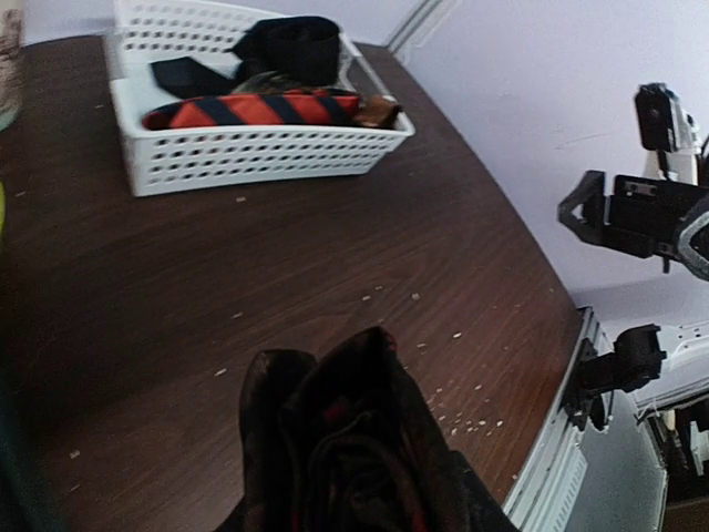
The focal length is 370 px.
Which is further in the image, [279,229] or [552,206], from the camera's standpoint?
[552,206]

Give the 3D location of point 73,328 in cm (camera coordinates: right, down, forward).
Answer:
(-19.9, 3.5, 20.1)

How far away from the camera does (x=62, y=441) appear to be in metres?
0.17

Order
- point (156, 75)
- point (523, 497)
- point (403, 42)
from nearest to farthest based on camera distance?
1. point (156, 75)
2. point (523, 497)
3. point (403, 42)

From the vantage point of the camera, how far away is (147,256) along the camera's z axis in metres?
0.26

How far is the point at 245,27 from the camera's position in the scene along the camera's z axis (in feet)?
1.18

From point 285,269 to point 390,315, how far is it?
0.12 m

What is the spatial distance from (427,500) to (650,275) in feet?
2.52

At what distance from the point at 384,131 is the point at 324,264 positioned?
14.7cm

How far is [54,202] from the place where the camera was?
0.727ft

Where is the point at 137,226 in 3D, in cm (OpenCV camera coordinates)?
(-18.1, -4.0, 25.9)

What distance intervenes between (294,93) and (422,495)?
349 millimetres

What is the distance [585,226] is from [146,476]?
37.4cm

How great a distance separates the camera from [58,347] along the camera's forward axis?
7.44 inches

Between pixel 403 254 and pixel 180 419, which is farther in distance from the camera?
pixel 403 254

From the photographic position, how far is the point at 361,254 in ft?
1.26

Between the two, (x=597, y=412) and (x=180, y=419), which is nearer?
(x=180, y=419)

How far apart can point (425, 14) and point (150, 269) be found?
0.78 metres

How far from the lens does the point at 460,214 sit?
0.54 meters

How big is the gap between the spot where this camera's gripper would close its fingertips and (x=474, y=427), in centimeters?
31.8

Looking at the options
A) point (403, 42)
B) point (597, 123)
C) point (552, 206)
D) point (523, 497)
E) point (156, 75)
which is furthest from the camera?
point (403, 42)

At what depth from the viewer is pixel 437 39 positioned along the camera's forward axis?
0.70m

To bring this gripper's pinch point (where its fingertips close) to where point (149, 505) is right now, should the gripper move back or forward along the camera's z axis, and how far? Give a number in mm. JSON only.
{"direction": "forward", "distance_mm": 88}

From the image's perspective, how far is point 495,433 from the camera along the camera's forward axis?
15.02 inches

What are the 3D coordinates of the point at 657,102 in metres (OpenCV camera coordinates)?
(0.224, -0.133, 0.202)

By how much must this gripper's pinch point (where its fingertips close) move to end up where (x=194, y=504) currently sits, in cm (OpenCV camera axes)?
(-11.3, 9.8, 10.5)

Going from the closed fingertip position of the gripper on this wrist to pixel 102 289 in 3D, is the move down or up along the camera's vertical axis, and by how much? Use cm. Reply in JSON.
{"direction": "up", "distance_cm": 4.4}
